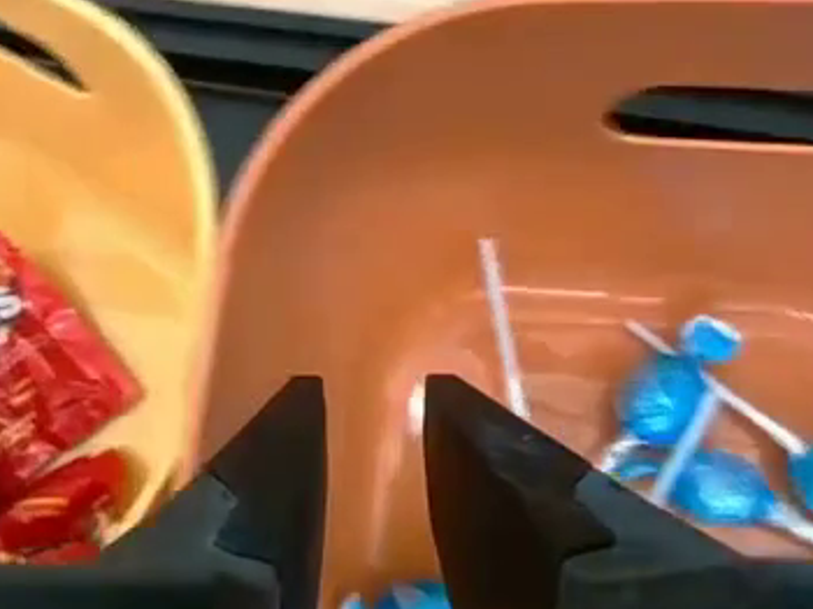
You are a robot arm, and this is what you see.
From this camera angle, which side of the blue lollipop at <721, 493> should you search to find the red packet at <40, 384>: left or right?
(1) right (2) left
2
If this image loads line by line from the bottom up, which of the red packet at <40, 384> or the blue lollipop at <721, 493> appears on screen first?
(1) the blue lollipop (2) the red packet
1
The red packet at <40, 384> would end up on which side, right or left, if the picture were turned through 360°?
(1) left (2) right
1
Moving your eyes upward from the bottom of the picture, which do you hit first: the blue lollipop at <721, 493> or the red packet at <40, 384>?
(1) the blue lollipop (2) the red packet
1
